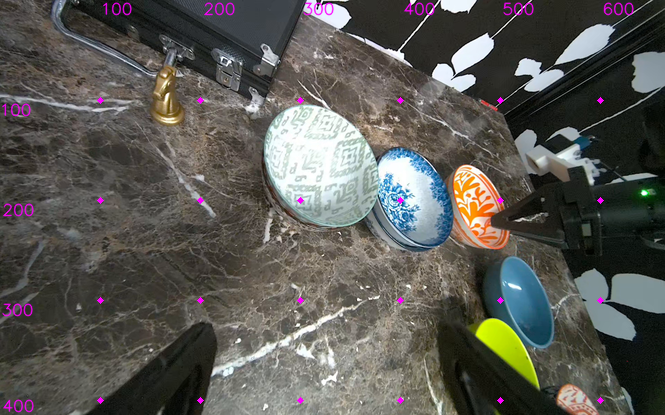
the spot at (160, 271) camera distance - 19.3 centimetres
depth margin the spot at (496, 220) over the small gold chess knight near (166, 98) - 10.8 centimetres
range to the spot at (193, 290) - 19.8 centimetres
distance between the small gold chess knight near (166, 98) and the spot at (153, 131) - 3.7 centimetres
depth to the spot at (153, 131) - 23.1 centimetres
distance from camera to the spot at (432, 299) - 31.3 centimetres
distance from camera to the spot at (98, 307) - 16.9 centimetres
